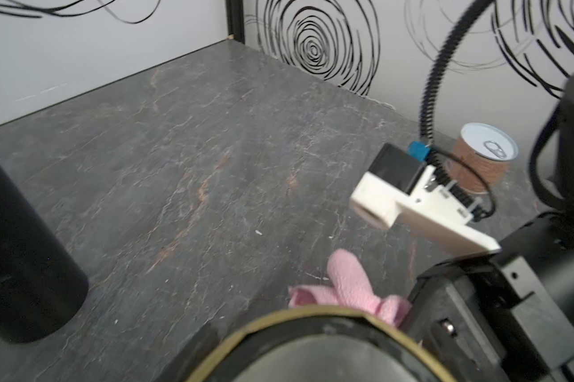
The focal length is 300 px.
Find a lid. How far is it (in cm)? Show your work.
Position in the image: (483, 137)
Edges: (461, 130), (517, 154)
Size in the image = √((517 − 461)² + (154 − 130)²) = 61 px
Real size ≈ 7.9 cm
Distance = focal length × real size / size in the image = 300 × 7.9 / 61 = 38.9 cm
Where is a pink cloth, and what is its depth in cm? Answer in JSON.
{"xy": [350, 292], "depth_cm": 18.4}
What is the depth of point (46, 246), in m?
0.223
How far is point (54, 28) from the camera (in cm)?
44.7
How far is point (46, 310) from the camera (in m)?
0.232
